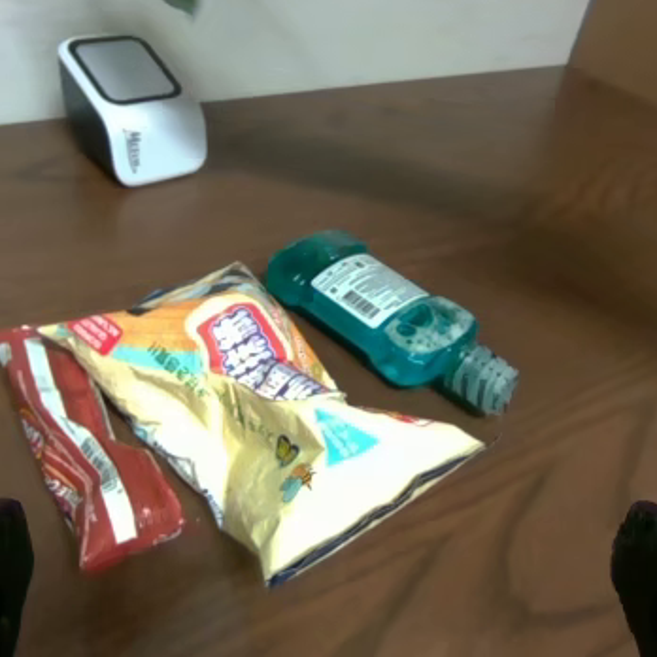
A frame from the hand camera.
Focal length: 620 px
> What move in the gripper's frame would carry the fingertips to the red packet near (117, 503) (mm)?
Left: 83mm; down: 110mm; forward: 125mm.
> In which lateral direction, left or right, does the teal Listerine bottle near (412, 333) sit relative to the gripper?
Right.
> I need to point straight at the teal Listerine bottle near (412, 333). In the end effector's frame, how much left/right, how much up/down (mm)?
Right: 56mm; down: 96mm.
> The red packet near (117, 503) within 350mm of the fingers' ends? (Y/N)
Y.
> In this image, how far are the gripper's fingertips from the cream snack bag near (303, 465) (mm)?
Roughly 152mm.
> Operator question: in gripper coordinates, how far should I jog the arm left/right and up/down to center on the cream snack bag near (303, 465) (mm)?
Left: 5mm; down: 89mm.
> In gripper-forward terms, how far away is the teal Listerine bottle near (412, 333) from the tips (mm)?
Roughly 253mm.
